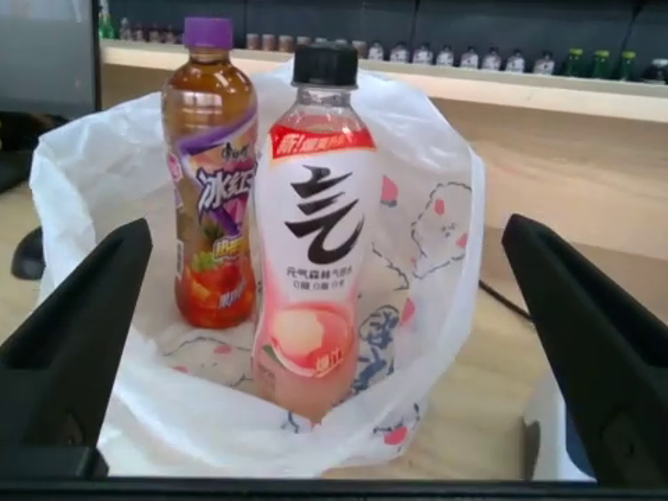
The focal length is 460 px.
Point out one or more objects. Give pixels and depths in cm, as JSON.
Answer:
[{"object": "white plastic shopping bag", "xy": [439, 279], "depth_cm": 28.6}, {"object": "black cap", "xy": [326, 66], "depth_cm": 21.1}, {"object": "purple cap", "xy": [209, 34], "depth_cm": 28.0}]

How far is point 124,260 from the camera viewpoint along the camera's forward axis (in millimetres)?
100

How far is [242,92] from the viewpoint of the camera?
293 millimetres

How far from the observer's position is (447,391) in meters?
0.33

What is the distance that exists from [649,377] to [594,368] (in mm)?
13

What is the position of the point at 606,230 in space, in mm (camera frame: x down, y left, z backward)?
(-24, -321, -567)

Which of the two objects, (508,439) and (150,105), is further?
(150,105)

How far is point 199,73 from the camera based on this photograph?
0.939 feet

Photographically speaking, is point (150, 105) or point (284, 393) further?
point (150, 105)

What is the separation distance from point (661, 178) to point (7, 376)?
62.1cm

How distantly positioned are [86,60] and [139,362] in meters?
0.44

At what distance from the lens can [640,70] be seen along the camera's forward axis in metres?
1.75

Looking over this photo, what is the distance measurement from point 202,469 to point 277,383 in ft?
0.25

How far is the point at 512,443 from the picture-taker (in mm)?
298

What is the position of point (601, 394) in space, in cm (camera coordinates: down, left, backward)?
(2.7, -4.9, -8.8)

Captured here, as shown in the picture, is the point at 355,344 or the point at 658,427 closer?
the point at 658,427

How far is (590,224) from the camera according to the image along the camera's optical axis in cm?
56.9

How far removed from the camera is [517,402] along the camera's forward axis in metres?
0.33
